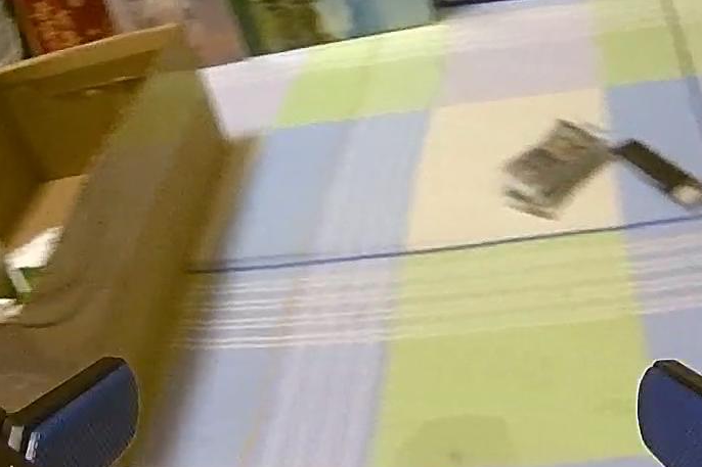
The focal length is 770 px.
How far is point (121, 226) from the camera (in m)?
0.459
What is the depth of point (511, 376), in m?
0.417
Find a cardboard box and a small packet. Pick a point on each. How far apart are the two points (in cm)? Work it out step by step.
Cardboard box: pixel (132, 151), depth ≈ 48.9 cm
Small packet: pixel (541, 179), depth ≈ 52.2 cm
Gap across the image ≈ 27.6 cm
Depth gap = 52.2 - 48.9 = 3.3 cm
Total distance = √(gap across the image² + depth gap²) = √(27.6² + 3.3²) = 27.8 cm
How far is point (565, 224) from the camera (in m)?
0.506
